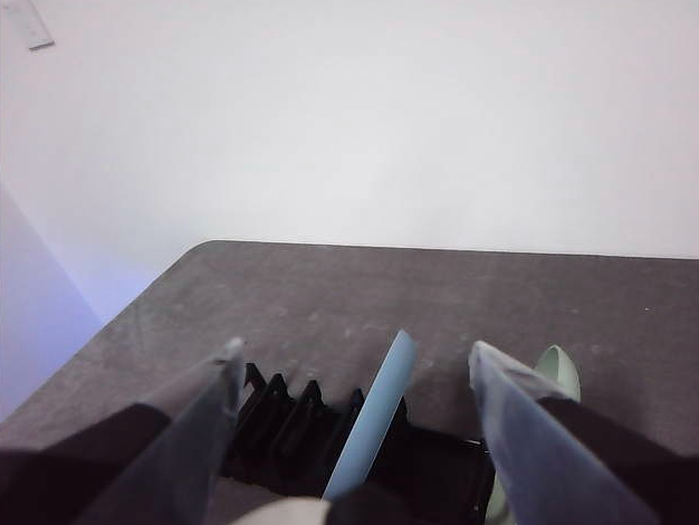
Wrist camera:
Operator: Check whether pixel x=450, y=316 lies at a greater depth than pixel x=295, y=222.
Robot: Nope
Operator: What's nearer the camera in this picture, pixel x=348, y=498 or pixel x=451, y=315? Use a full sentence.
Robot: The nearer to the camera, of pixel x=348, y=498 and pixel x=451, y=315, is pixel x=348, y=498.
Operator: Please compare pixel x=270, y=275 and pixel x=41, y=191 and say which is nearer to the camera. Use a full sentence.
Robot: Of pixel x=41, y=191 and pixel x=270, y=275, the one nearer the lens is pixel x=270, y=275.
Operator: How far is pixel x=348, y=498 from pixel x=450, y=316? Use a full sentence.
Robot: The direct distance between pixel x=348, y=498 and pixel x=450, y=316 works out to 64.4 cm.
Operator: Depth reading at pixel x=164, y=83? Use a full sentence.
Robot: Measured from the camera, pixel x=164, y=83 is 91.5 cm away.
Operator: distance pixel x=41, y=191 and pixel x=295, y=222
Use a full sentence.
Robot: Taking depth into account, pixel x=41, y=191 and pixel x=295, y=222 are 71.3 cm apart.
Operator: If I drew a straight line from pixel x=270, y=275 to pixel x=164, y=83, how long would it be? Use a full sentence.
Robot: The distance of pixel x=270, y=275 from pixel x=164, y=83 is about 39.6 cm.
